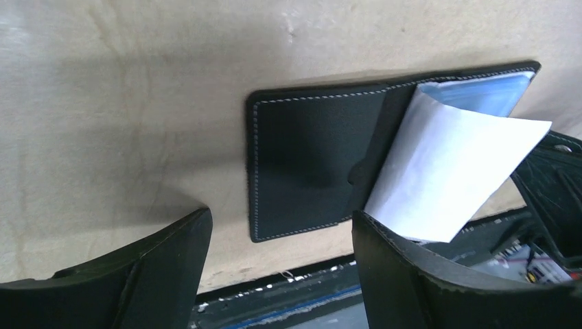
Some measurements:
How far is the card holder at [322, 129] in front of your fingers, counting only the gripper's forward direction? Tell me briefly. 2.0 cm along the approach axis.
Sideways adjustment for the card holder at [322, 129]? Answer in a sentence. My estimate is 2.0 cm right.
